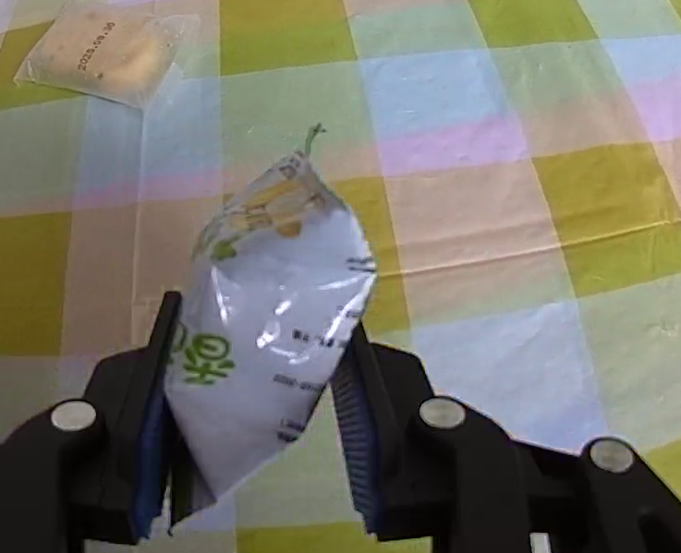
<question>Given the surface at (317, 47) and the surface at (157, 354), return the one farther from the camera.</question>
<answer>Looks like the surface at (317, 47).</answer>
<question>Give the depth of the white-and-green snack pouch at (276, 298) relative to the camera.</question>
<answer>The depth is 89 mm.</answer>
